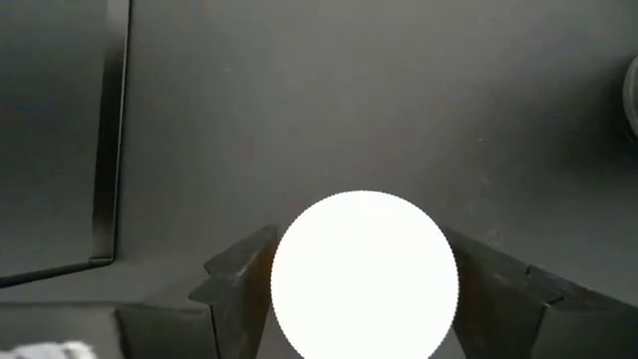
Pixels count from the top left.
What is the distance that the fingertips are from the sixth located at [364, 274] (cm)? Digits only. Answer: 3.5
